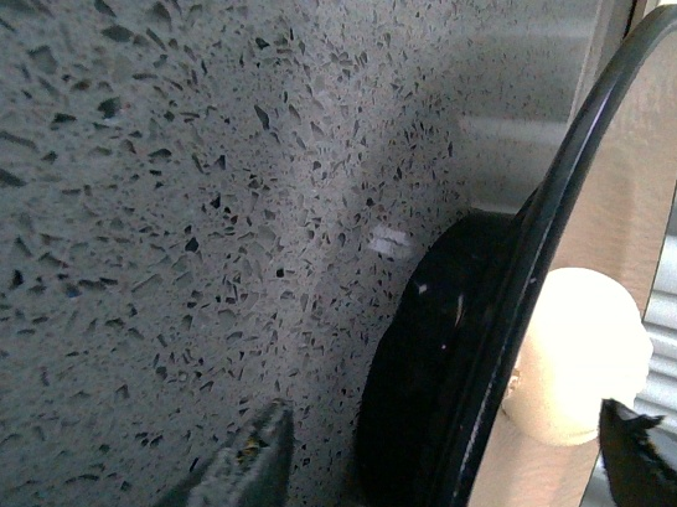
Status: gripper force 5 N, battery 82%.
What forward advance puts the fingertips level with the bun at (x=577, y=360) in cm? Roughly 3.7cm ahead of the tips.
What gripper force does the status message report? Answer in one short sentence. The gripper force is 5 N.
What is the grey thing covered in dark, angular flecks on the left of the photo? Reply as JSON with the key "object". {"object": "speckled stone-like surface"}
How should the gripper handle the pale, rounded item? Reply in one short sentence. Close on it gently from both sides, in case it is soft.
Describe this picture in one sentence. A close view past blurry gripper fingers shows a speckled grey surface beside a black-rimmed object with a tan face, where a pale round item sits.
